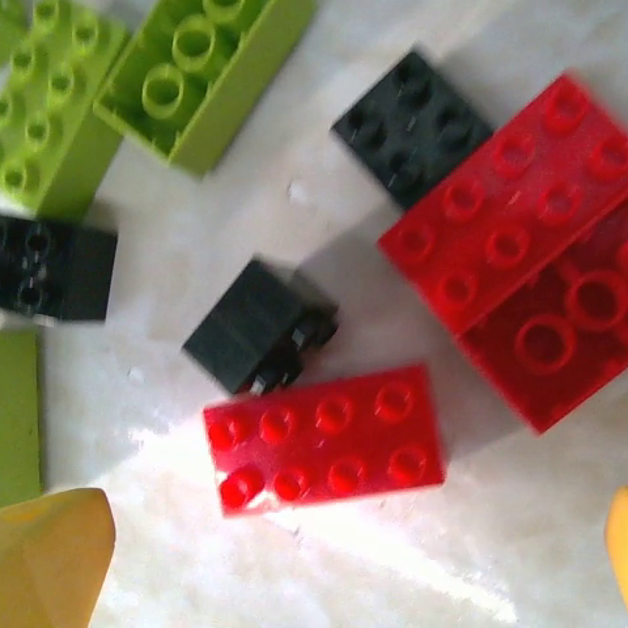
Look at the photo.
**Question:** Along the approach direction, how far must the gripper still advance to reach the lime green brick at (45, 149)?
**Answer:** 9.3 cm

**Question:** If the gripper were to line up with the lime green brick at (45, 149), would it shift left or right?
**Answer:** Left

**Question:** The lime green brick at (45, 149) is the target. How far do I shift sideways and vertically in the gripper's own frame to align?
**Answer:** Left: 9.5 cm and up: 5.2 cm

